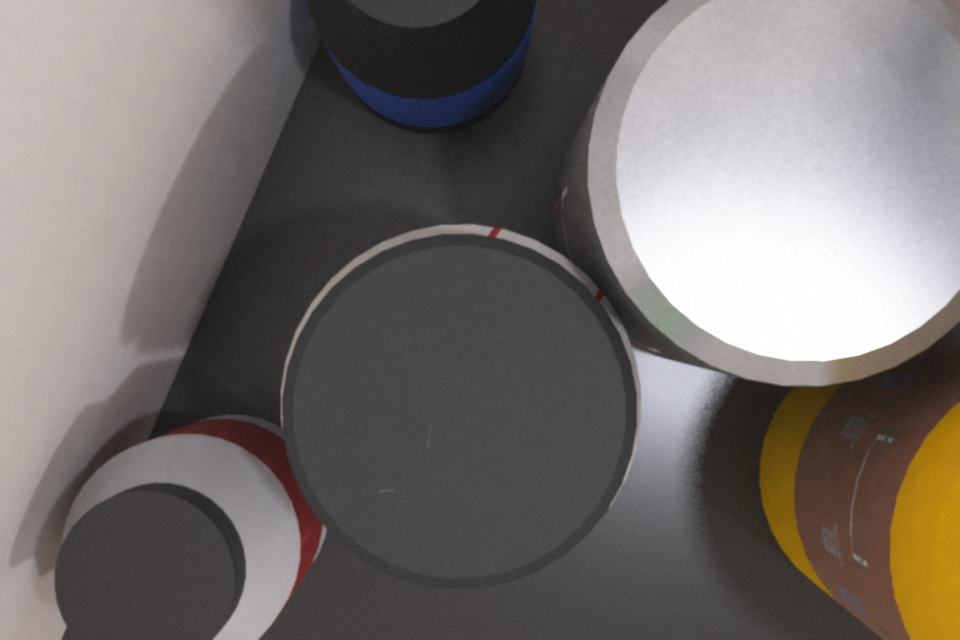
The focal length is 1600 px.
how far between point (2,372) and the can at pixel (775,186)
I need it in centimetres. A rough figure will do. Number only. 12
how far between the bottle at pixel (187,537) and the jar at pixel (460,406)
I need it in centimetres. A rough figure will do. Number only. 5
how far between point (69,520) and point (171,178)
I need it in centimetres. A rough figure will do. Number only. 7
